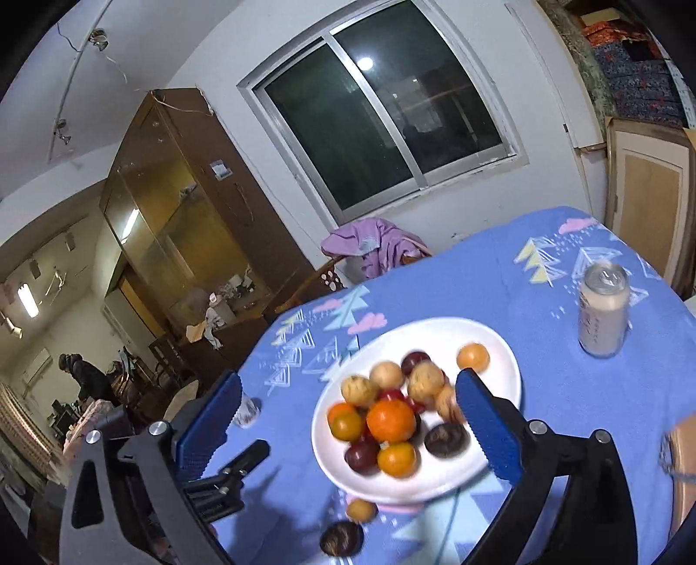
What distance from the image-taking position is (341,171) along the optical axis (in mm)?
1454

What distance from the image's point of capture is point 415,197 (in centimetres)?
130.0

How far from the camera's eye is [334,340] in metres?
0.54

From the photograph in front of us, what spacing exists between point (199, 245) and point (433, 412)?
149.0 cm

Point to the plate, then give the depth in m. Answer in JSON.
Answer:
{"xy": [500, 348], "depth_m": 0.266}

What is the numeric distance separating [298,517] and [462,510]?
0.19 metres

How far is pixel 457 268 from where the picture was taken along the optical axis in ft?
1.62

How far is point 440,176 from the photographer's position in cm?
127.2

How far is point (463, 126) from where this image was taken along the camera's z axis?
1096mm

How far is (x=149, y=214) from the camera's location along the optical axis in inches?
50.21

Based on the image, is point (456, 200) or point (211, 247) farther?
point (211, 247)

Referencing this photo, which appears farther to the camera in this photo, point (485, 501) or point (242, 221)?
point (242, 221)

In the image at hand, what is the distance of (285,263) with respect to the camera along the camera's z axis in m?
1.47

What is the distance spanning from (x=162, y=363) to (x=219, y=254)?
115.0 cm

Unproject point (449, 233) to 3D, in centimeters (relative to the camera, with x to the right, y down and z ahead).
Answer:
(52.4, -33.0, 131.6)

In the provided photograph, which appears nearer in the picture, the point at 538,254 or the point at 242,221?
the point at 538,254

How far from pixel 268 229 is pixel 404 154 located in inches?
33.33

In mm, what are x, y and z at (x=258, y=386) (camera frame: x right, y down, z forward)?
(-201, 198, 544)
